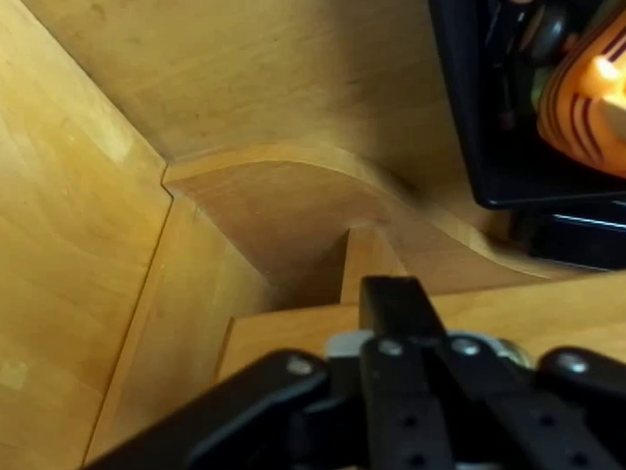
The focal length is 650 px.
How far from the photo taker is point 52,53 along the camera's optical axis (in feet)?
1.101

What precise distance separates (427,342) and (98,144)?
27.3 cm

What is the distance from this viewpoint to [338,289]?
1.529ft

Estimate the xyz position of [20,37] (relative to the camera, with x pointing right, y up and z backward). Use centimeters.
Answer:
(-14.6, 9.8, -31.9)

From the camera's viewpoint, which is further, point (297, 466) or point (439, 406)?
point (297, 466)

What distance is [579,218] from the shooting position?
363 millimetres

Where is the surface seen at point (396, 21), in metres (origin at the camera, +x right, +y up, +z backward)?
(0.038, 0.098, -0.304)

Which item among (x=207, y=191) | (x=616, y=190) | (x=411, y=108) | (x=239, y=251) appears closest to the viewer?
(x=616, y=190)

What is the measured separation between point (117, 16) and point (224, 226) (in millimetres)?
151

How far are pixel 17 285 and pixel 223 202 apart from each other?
0.473 feet

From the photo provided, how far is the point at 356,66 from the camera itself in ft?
1.070

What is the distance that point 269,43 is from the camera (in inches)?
12.70

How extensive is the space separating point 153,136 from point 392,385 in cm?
30.9

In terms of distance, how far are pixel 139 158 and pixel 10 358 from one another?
0.144m

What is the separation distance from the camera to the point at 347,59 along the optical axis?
324 mm

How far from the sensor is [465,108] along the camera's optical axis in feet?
0.910

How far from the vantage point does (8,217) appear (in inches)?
11.68

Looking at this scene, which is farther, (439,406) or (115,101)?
(115,101)

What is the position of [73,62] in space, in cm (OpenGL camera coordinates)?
(-13.0, 9.3, -34.7)

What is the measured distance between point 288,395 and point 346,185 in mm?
274

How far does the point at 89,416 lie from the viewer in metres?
0.321

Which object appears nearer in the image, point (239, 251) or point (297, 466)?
point (297, 466)

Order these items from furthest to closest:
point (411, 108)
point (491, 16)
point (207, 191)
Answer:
point (207, 191)
point (411, 108)
point (491, 16)
